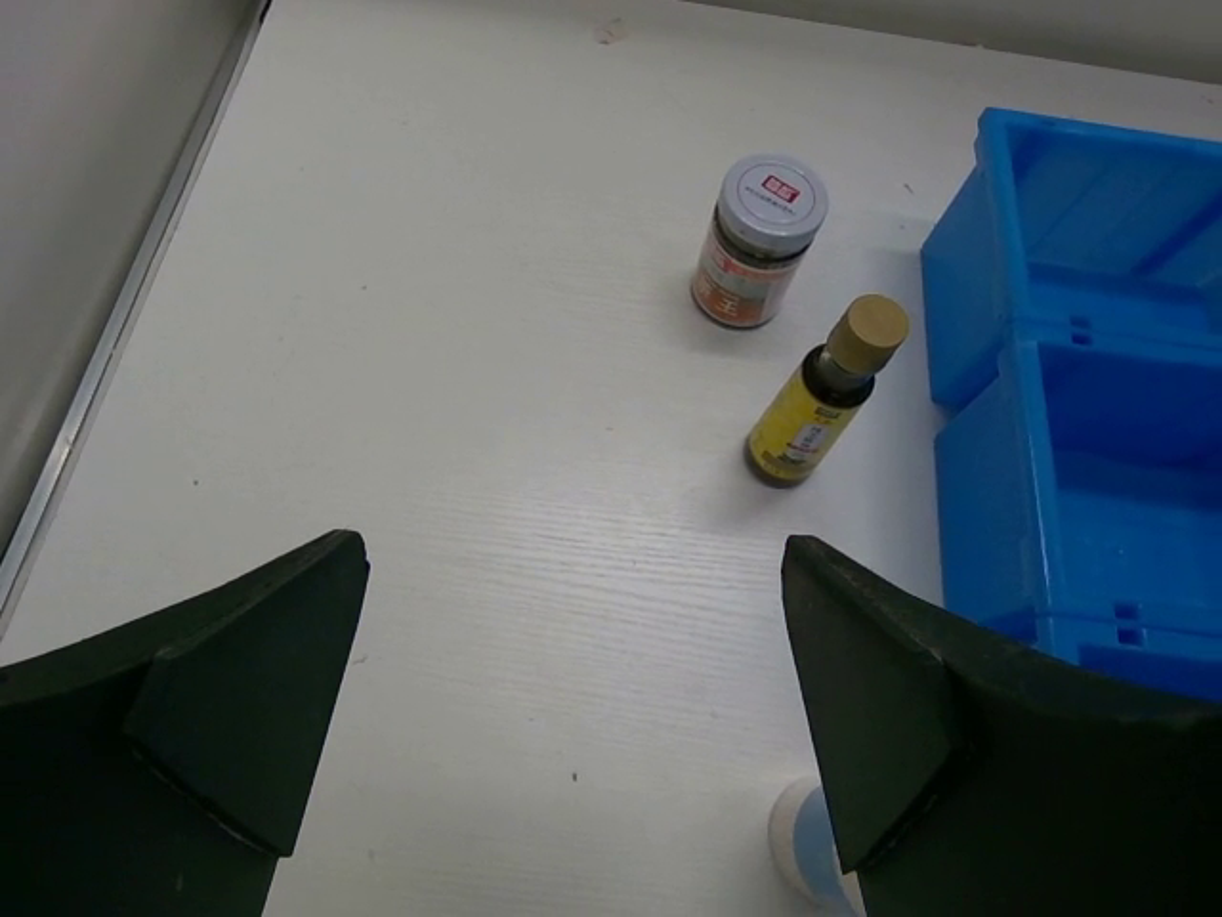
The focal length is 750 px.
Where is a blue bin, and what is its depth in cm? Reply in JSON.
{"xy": [1079, 230], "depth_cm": 50.4}
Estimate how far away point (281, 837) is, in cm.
11.3
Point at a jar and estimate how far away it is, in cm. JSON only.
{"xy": [770, 211], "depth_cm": 41.5}
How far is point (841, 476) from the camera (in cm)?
46.1
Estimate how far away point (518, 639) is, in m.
0.408
